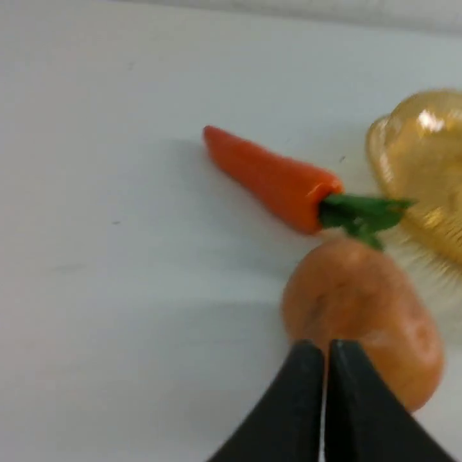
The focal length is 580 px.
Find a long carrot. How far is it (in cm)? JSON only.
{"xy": [299, 190], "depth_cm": 35.7}
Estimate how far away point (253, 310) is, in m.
0.314
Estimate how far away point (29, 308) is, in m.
0.301
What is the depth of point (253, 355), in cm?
29.0
